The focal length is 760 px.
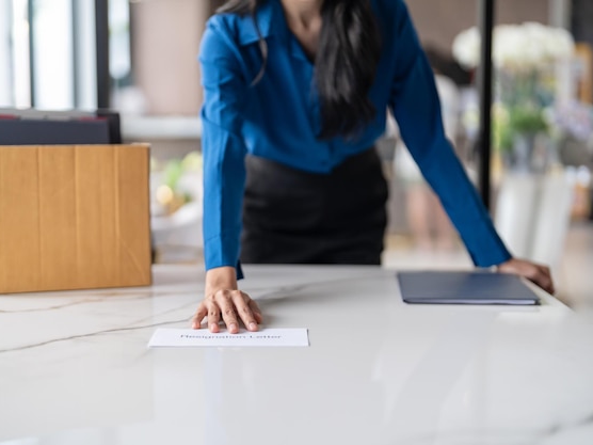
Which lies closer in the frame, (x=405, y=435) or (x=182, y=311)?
(x=405, y=435)

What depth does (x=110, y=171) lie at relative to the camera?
3.90 ft

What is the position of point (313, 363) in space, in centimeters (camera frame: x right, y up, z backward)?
(2, -15, -79)

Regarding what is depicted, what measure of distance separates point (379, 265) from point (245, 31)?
68 cm

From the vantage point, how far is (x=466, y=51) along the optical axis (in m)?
3.12

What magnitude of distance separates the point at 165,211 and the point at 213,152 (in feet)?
4.79

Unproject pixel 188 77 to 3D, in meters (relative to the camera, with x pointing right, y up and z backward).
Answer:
(-0.55, 0.73, -3.85)

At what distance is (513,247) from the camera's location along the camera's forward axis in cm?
321

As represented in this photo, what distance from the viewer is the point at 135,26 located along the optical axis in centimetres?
322

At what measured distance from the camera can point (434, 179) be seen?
1403 mm

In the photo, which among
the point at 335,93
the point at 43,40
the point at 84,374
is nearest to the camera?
the point at 84,374

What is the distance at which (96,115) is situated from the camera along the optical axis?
126 cm

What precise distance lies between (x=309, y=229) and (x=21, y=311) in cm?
75

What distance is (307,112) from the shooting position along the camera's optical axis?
1.43 metres

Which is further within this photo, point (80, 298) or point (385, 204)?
point (385, 204)

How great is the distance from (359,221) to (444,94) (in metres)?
1.76

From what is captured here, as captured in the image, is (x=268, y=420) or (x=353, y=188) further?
(x=353, y=188)

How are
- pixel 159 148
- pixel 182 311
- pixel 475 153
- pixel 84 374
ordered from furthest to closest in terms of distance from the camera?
1. pixel 159 148
2. pixel 475 153
3. pixel 182 311
4. pixel 84 374

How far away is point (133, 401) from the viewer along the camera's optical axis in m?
0.68

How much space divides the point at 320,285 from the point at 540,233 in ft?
7.17

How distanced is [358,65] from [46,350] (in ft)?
2.50

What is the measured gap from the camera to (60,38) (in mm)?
2113

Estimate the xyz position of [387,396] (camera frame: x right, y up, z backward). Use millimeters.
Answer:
(82, -156, -685)
